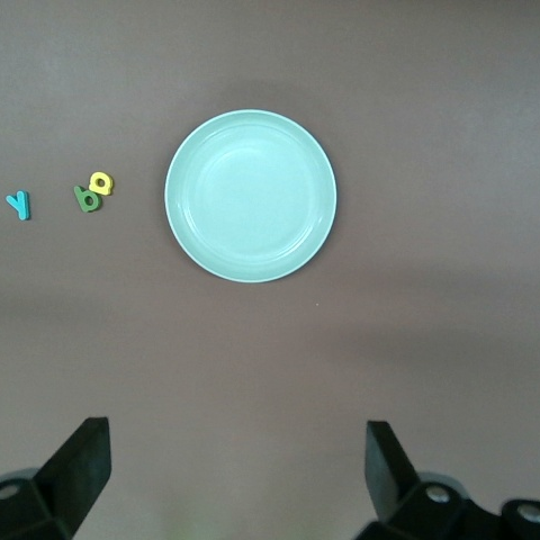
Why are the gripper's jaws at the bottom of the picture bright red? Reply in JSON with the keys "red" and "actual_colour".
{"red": false, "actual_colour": "black"}
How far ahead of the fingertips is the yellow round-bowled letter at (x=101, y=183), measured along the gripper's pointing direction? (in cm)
38 cm
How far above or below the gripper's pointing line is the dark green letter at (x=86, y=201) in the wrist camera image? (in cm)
Up 10 cm
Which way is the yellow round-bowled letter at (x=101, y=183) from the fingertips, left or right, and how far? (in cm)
Left 19 cm
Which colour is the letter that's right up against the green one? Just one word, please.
Yellow
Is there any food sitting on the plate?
No, it's empty.
